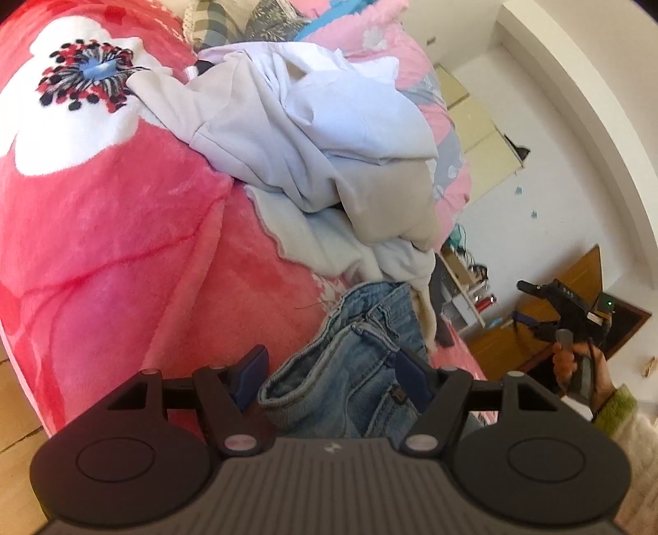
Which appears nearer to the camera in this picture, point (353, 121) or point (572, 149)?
point (353, 121)

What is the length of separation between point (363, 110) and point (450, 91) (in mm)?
2307

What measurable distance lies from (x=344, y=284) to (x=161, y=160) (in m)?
0.23

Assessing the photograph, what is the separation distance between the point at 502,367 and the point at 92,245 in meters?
3.07

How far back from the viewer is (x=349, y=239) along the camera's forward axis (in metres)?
0.35

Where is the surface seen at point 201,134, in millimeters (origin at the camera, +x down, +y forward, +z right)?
(-115, 207, -101)

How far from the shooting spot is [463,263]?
91.74 inches

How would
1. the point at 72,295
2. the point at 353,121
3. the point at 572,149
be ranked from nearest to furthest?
the point at 72,295 < the point at 353,121 < the point at 572,149

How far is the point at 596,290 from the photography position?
2176mm

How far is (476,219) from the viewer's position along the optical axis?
8.245 ft

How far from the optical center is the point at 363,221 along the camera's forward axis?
335 millimetres

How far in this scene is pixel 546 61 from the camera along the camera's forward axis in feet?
4.83

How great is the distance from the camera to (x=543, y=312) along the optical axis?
225.5cm

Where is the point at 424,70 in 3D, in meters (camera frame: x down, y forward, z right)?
(-0.638, 0.746, 0.283)

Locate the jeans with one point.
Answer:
[354, 371]

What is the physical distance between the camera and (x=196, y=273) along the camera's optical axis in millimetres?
139

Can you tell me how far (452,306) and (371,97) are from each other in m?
2.30

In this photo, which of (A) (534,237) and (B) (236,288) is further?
(A) (534,237)
